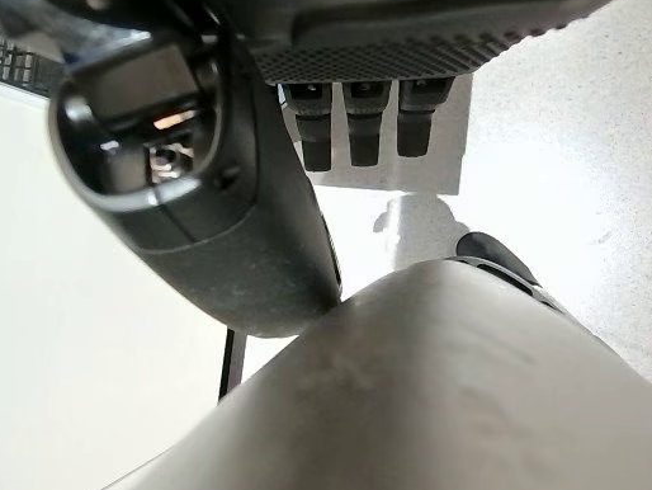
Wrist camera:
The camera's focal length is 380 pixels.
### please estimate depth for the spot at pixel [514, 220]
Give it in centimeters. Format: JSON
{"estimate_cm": 58.3}

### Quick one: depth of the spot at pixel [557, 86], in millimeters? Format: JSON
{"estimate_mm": 572}

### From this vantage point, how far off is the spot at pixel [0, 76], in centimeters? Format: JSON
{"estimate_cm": 35.4}

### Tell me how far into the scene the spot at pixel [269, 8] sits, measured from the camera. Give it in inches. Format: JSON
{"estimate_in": 2.0}

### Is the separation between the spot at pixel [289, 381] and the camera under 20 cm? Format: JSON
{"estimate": true}

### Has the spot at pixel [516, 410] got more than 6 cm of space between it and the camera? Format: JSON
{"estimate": true}

